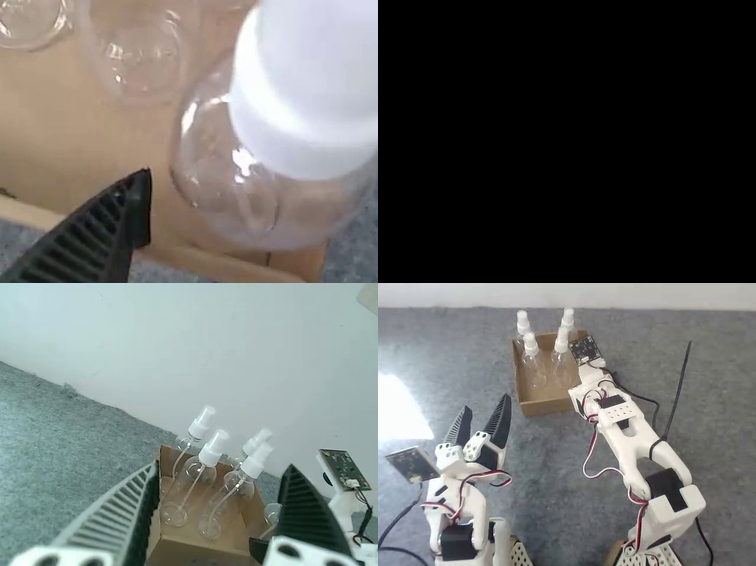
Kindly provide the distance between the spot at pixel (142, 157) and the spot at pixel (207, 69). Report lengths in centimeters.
about 4.6cm
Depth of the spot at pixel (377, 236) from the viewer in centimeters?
about 18.3cm
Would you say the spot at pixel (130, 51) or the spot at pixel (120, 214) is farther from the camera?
the spot at pixel (130, 51)
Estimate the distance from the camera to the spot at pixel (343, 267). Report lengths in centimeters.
about 17.8cm
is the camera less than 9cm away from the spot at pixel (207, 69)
no
